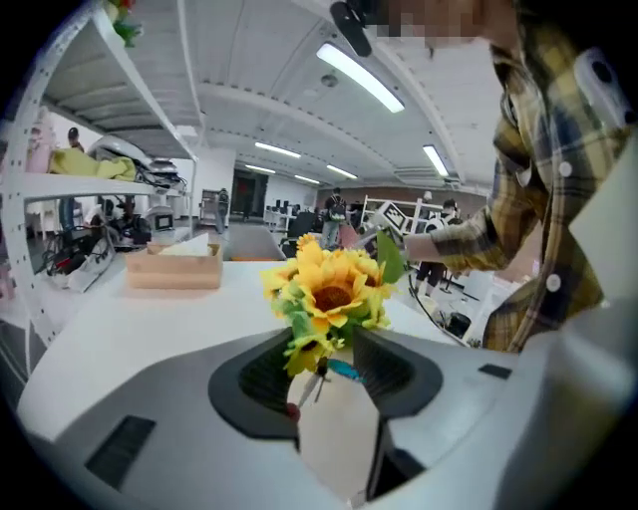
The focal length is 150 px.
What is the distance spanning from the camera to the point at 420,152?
2.650m

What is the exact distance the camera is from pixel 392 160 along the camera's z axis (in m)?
3.519

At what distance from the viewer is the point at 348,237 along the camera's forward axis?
3668 mm

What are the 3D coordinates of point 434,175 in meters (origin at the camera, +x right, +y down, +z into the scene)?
(2.982, -2.085, 3.171)

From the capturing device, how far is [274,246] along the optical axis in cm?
115.6

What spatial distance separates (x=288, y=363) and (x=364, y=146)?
4204mm

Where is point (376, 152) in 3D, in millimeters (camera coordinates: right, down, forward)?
(1421, -2635, 3344)

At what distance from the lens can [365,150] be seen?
320.3 centimetres

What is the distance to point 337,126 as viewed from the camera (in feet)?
8.340

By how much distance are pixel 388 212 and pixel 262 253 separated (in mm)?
1030

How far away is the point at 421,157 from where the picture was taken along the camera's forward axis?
2.850 m

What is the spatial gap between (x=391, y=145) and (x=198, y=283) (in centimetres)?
404.3

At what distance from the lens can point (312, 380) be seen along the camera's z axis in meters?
0.168

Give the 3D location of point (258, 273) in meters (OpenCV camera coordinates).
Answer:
(-0.199, 0.061, 0.455)

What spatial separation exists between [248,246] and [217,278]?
856 millimetres

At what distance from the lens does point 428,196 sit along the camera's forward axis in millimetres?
3377

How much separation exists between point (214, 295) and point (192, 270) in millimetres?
76
